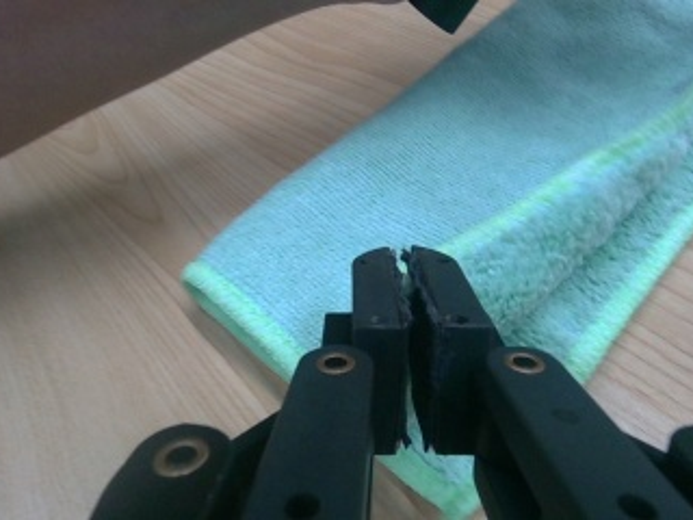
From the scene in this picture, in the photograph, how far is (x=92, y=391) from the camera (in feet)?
0.501

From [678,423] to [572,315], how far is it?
3.6cm

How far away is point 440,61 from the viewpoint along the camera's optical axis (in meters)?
0.229

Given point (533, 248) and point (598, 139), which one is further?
point (598, 139)

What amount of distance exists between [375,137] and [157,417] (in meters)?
0.135

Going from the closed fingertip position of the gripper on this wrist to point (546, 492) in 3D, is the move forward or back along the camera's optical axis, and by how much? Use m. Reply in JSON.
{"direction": "back", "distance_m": 0.061}

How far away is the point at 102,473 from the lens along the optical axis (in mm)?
135

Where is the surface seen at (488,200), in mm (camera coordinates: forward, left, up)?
(170, -52, 22)

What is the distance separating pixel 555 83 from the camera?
202 millimetres

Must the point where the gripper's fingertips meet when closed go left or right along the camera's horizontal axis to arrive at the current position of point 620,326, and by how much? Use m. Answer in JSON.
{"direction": "right", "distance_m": 0.066}

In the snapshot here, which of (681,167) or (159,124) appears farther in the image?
(159,124)

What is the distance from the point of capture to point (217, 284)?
16.3 cm

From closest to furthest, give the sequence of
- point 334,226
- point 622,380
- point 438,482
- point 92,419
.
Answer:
point 438,482, point 622,380, point 92,419, point 334,226

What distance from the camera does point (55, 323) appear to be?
6.87 inches

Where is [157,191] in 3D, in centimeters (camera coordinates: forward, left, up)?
(21.5, 8.6, 3.1)

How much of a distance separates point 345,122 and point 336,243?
3.12 inches

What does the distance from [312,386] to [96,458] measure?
10.7 centimetres

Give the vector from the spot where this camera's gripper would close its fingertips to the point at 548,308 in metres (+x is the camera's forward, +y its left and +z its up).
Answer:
(0.017, -0.044, -0.005)

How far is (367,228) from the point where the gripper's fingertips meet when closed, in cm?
6.3

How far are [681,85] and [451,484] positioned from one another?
0.603 ft

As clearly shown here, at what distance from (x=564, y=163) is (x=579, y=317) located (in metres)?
0.069

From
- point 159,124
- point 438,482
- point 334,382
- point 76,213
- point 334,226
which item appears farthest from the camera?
point 159,124

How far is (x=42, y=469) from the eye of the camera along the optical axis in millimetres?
139

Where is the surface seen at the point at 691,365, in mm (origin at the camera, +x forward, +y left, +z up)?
(122, -92, -28)

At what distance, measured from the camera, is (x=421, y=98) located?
21.3 centimetres

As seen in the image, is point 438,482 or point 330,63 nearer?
point 438,482

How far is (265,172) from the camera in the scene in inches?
8.22
